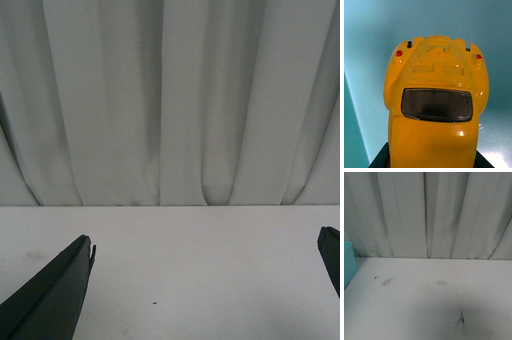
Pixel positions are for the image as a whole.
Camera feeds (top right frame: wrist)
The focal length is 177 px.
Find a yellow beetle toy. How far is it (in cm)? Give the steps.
Position in the image: (436, 125)
Edge pixels: (388, 122), (479, 122)
Span in pixels = 479 - 388 = 91 px
True span: about 3.6 cm
Depth = focal length * true span / span in pixels = 177 * 3.6 / 91 = 7.0 cm
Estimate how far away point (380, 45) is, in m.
0.149
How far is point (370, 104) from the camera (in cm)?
16.3
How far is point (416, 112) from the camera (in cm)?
6.8
